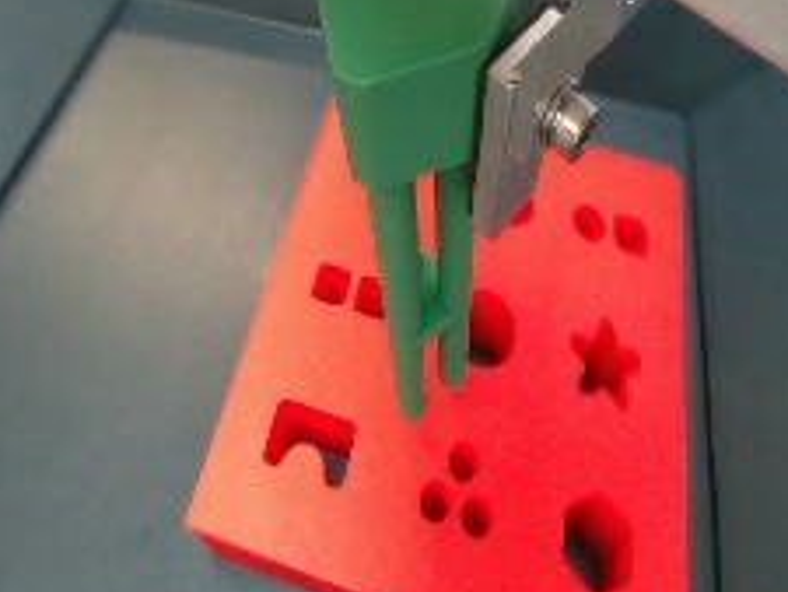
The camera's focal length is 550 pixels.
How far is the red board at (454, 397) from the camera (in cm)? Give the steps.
True size ≈ 23.2 cm
Edges: (238, 368), (686, 429)
Apparent size = sqrt((686 - 238)^2 + (429 - 368)^2) = 452 px
Distance = focal length * true size / apparent size = 550 * 23.2 / 452 = 28.2 cm
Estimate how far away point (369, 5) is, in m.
0.119
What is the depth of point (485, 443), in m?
0.273
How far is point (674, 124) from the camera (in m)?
0.436
